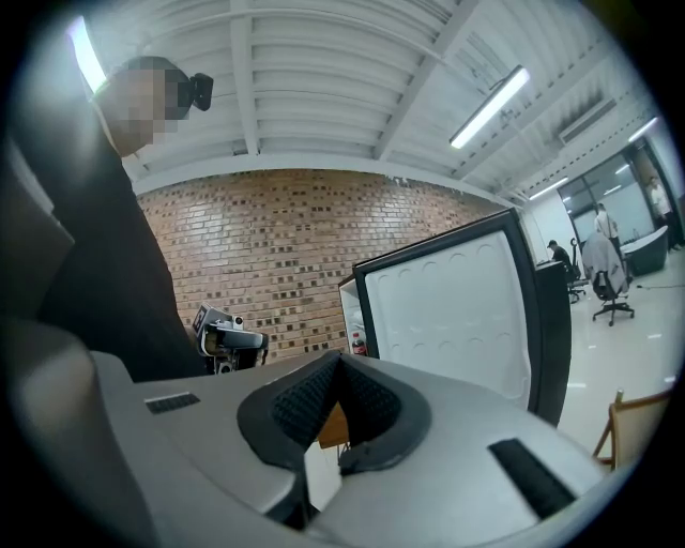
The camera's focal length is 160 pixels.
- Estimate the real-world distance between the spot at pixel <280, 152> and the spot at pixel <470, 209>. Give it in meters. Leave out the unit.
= 2.91
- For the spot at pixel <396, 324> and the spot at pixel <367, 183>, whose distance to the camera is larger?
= spot at pixel <367, 183>
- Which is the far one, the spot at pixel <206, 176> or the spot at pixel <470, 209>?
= spot at pixel <470, 209>
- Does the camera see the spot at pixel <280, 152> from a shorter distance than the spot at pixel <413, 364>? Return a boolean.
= false
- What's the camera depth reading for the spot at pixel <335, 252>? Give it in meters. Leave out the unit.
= 1.38
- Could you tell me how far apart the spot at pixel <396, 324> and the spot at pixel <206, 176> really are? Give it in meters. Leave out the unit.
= 2.09
